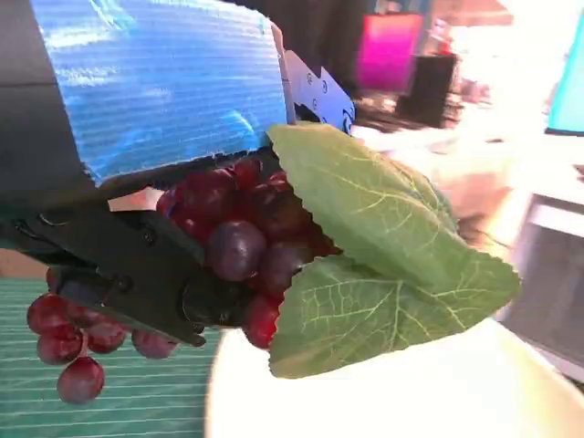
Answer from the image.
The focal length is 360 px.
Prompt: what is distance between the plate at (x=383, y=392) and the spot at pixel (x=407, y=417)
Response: 2.5 cm

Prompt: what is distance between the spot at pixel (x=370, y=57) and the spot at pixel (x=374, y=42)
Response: 7.8 cm

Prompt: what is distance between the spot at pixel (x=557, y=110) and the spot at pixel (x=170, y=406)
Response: 129.2 cm

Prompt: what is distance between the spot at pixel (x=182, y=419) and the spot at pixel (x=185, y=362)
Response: 5.7 cm

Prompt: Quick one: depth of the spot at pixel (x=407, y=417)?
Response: 27.4 cm

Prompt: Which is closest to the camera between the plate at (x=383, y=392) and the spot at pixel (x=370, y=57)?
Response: the plate at (x=383, y=392)

